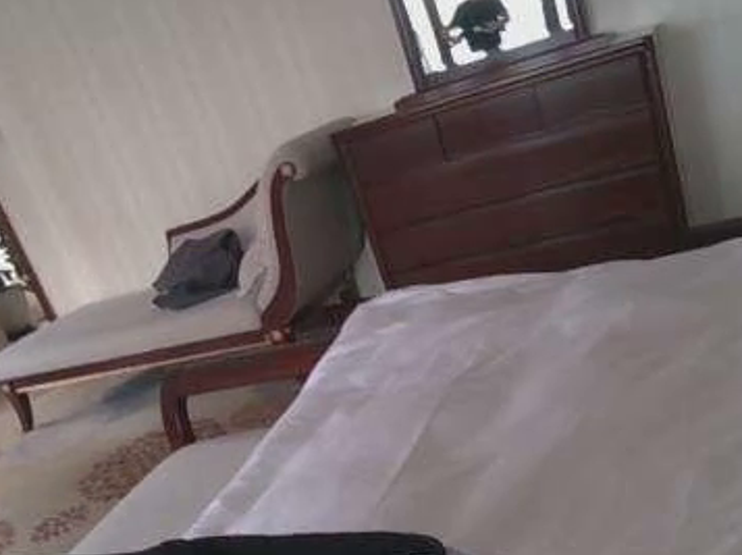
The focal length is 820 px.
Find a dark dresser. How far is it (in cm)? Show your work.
Location: (531, 167)
Edge pixels: (358, 196), (669, 139)
Apparent size = √((669 - 358)² + (196 - 139)²) = 316 px
True size ≈ 112.8 cm
Depth = focal length · true size / apparent size = 820 · 112.8 / 316 = 292.7 cm
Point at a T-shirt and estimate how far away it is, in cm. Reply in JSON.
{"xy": [481, 11], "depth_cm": 310.1}
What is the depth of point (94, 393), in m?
4.11
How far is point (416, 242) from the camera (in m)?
3.11
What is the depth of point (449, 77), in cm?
323.9
